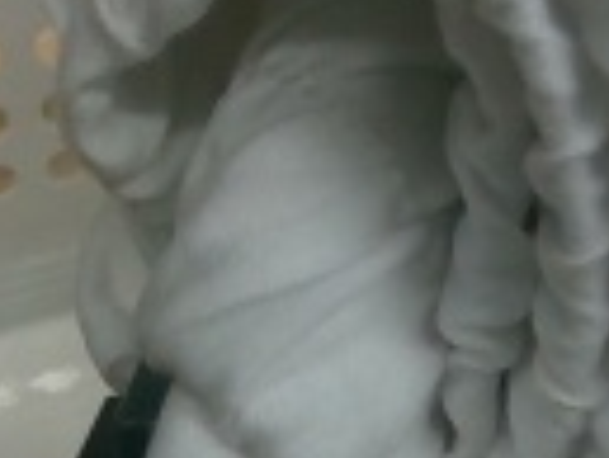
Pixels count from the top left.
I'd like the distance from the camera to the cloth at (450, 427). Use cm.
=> About 7.7 centimeters.
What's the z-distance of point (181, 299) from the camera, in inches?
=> About 3.0 inches.
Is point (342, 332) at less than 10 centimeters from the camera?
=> Yes.
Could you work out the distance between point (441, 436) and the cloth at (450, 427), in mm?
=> About 1 millimeter.
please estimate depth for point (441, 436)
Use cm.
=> About 7.6 centimeters.
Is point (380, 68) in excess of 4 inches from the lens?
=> No.
